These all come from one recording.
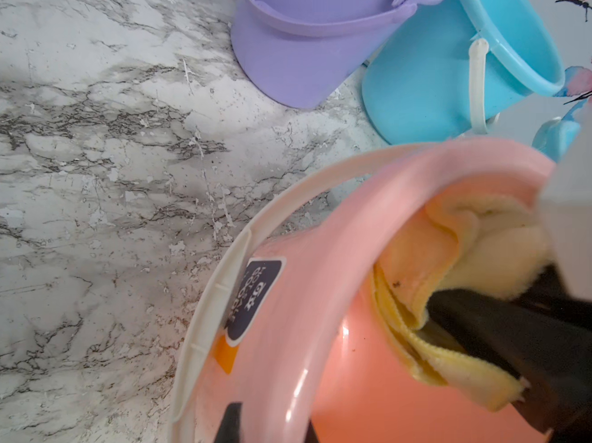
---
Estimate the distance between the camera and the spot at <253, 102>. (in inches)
15.4 in
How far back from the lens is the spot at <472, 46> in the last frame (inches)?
14.5 in
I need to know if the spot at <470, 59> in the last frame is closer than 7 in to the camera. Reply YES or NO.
NO
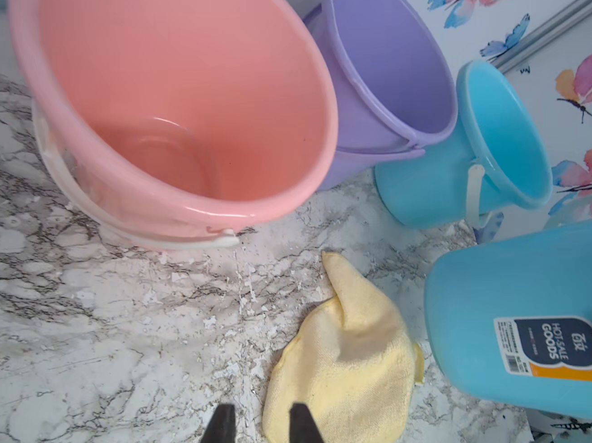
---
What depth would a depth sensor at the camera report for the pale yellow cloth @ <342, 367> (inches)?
13.6 in
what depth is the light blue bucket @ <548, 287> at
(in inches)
11.2 in
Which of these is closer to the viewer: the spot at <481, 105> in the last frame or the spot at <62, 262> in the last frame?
The spot at <62, 262> in the last frame
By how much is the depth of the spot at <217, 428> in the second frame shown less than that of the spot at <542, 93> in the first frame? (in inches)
13.0 in
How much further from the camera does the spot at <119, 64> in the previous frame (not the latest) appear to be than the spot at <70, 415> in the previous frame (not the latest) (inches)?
4.7 in
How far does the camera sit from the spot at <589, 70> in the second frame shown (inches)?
26.2 in
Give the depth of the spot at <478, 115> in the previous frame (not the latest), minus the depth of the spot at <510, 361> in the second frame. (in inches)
4.7 in
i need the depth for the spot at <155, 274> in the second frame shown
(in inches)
12.1 in
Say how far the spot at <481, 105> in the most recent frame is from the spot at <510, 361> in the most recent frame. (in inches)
15.4 in
